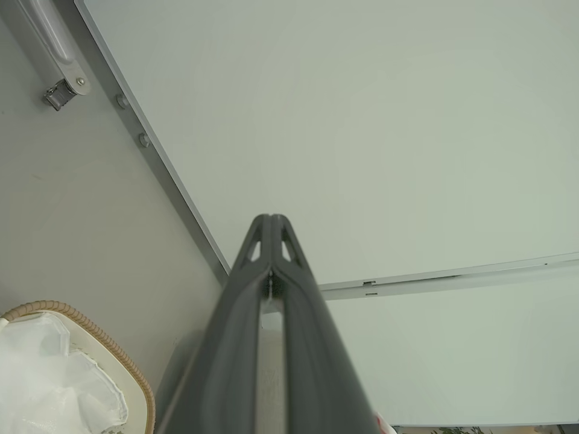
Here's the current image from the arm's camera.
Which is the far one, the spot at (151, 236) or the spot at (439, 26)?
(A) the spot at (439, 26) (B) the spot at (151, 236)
B

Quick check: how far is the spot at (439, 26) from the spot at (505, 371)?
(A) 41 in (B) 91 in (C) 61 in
A

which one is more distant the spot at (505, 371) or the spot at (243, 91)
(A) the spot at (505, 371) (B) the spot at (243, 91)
A

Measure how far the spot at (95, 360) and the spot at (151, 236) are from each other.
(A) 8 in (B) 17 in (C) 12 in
C

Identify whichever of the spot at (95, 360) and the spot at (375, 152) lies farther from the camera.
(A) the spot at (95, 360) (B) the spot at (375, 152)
B

